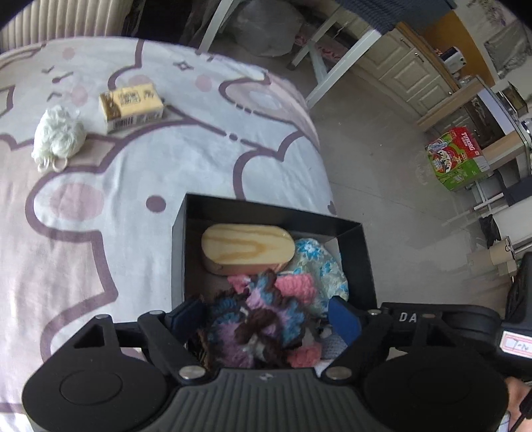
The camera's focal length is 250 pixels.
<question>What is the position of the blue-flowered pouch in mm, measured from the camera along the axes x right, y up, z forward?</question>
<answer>[61, -26, 274]</answer>
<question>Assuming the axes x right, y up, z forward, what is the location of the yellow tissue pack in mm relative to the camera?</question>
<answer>[-157, 160, 229]</answer>
